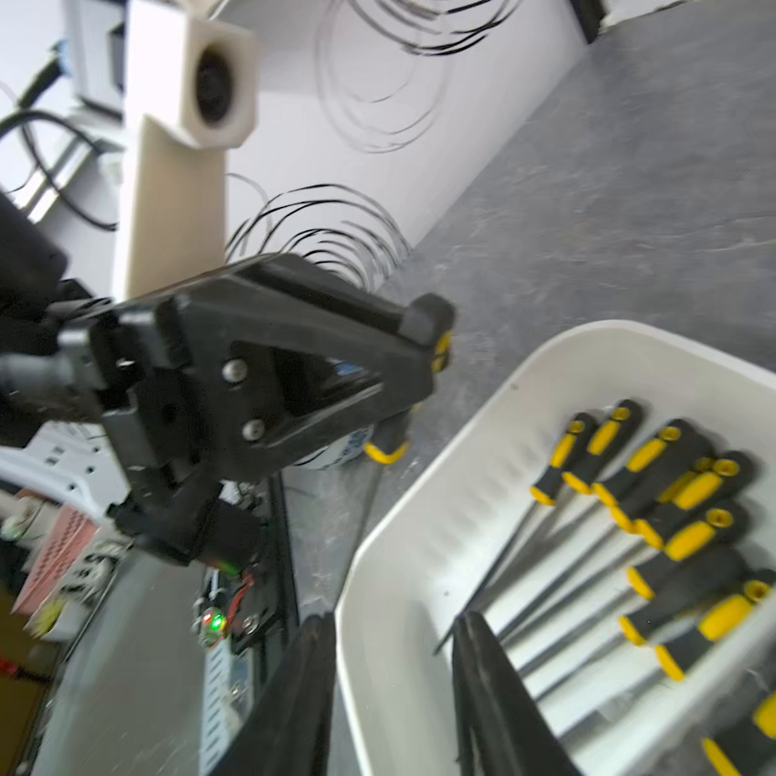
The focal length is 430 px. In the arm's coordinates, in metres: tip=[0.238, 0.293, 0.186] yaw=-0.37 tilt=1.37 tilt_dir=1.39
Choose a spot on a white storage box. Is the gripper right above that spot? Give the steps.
White storage box: at (424, 559)
Spot straight below the gripper: (668, 765)
Error right in the picture ≈ -0.104 m
Error up in the picture ≈ 0.110 m
Picture right, in the arm's axes = (cos(yaw), sin(yaw)) = (cos(-0.37), sin(-0.37)) = (0.932, -0.362)
Picture up, in the arm's axes = (-sin(yaw), cos(yaw)) = (0.362, 0.932)
Move = error right × picture right + error up × picture up = -0.104 × (0.932, -0.362) + 0.110 × (0.362, 0.932) = (-0.057, 0.140) m
Target = tip + move = (0.238, 0.293) + (-0.057, 0.140) = (0.181, 0.433) m
Length of the move = √((-0.057)² + 0.140²) = 0.151 m
Lined up (within 0.02 m)? 0.151 ≥ 0.02, so no
